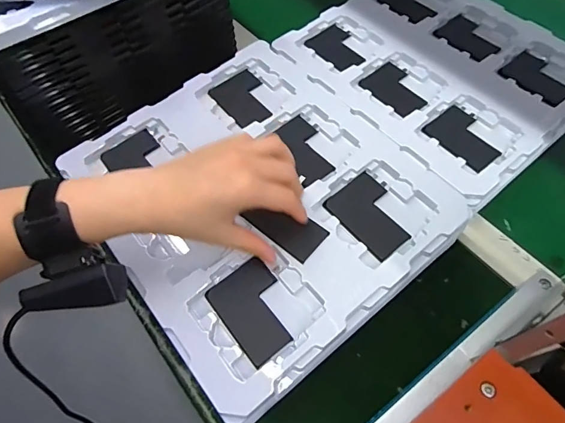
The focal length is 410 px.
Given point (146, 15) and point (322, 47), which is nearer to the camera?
point (146, 15)

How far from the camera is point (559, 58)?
51.5 centimetres

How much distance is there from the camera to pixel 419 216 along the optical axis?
0.384 m

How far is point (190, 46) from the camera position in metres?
0.517

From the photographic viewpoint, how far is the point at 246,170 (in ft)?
1.014

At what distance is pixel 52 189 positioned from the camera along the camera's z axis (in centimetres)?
28.1

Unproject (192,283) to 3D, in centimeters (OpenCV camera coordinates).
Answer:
(-7.8, 6.2, 35.1)

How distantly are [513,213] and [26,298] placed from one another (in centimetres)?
47.0

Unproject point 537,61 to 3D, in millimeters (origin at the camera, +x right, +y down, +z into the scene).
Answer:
(314, -185, 516)

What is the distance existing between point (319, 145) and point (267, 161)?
0.411 feet

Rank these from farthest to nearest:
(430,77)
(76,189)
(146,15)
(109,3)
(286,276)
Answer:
(430,77)
(146,15)
(109,3)
(286,276)
(76,189)

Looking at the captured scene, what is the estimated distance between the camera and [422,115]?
470 millimetres

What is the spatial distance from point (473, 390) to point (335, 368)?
136mm

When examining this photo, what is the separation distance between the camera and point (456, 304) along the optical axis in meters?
0.404

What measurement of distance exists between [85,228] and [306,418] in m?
0.245

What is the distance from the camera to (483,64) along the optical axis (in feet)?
1.684

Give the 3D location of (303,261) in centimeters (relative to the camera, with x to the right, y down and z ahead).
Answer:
(1.8, 4.3, 35.8)

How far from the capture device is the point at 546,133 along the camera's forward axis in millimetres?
452

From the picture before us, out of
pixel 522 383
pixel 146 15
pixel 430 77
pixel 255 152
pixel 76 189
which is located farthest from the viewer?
pixel 430 77

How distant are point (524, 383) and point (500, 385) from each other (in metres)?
0.013

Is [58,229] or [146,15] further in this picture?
[146,15]

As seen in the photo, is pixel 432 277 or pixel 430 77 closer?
pixel 432 277

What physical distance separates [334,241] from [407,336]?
0.375 ft
